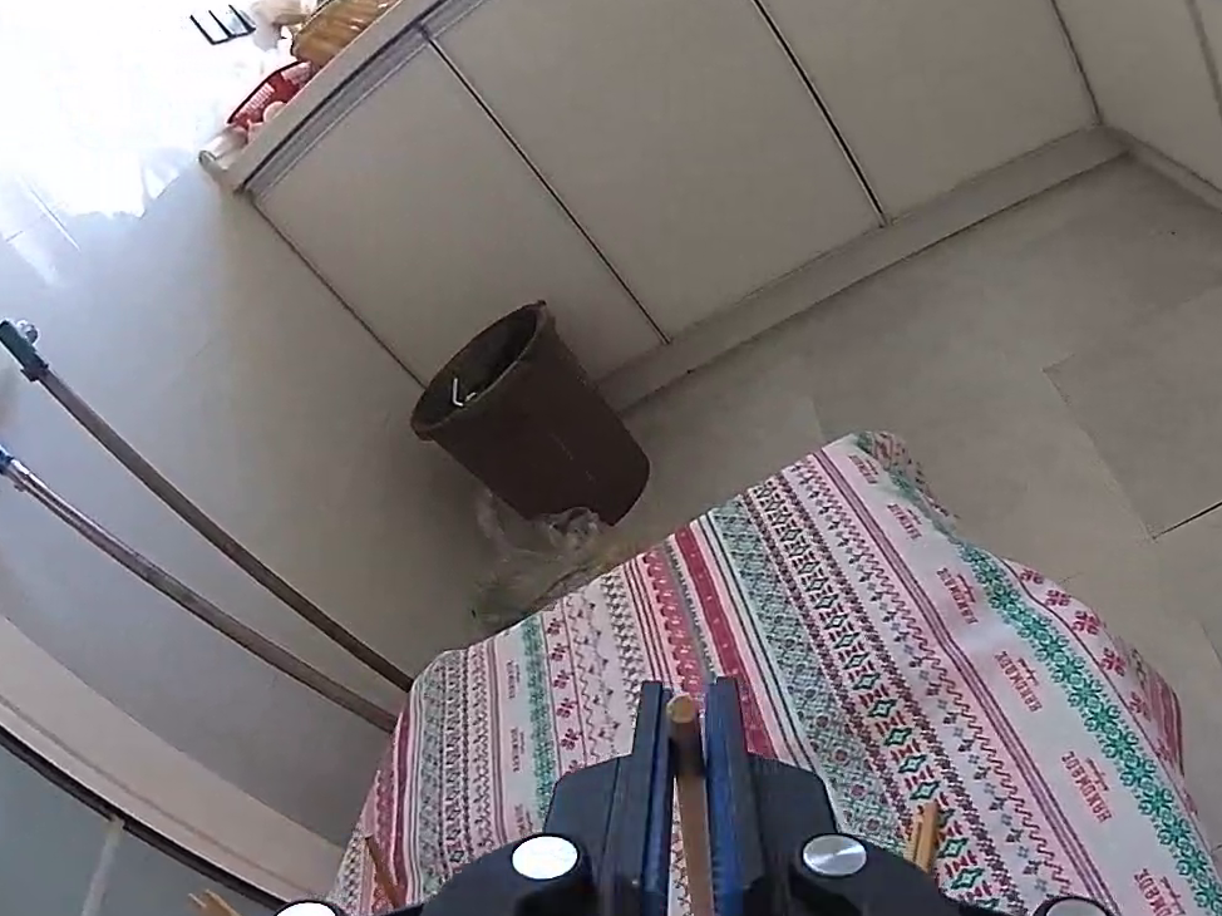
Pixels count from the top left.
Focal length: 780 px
Estimate the dark bin's real width, not how big it looks in the image. [centimetres] A rough figure will do. About 21 centimetres
Which of the dark bin and the cloth located at column 907, row 665 is the camera farther from? The dark bin
